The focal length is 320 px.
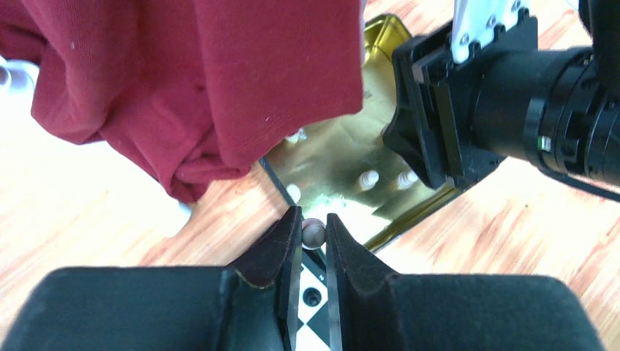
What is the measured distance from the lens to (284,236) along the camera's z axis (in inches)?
4.15

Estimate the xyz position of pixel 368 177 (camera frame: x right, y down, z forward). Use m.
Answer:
(0.050, -0.001, 0.296)

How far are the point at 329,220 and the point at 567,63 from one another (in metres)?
0.126

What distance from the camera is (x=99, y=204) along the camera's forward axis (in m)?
0.281

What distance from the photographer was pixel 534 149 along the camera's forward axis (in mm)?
149

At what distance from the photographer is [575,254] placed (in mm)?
307

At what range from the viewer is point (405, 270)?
0.292m

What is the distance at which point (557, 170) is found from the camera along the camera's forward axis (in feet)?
0.494

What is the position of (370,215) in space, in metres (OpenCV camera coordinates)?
(0.051, 0.034, 0.297)

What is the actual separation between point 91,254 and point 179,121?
150 millimetres

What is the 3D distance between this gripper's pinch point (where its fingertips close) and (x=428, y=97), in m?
0.095

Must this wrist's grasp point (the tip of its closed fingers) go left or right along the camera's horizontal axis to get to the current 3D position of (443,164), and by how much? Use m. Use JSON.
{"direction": "right", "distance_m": 0.085}

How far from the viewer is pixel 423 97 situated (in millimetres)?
176

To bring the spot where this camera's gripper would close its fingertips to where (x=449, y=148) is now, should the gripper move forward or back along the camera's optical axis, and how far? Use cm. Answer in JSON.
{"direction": "forward", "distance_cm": 3.5}

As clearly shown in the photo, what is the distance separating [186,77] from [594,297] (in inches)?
16.17

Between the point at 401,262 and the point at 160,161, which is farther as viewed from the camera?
the point at 401,262

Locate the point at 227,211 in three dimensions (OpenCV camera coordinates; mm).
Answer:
(-81, 30, 289)

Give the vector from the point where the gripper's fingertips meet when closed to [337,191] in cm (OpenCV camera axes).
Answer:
(2.1, -0.6, 14.9)

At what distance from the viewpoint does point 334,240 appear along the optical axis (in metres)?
0.103

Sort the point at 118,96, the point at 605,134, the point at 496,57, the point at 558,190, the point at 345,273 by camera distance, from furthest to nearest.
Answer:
the point at 558,190, the point at 118,96, the point at 496,57, the point at 605,134, the point at 345,273

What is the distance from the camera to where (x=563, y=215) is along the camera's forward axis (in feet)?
1.031

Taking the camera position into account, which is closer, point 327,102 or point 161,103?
point 327,102

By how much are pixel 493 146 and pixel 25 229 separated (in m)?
0.369

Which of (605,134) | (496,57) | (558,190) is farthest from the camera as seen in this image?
(558,190)

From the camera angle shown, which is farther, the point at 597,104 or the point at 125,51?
the point at 125,51

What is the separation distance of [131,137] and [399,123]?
8.36 inches

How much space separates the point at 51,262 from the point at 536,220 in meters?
0.451
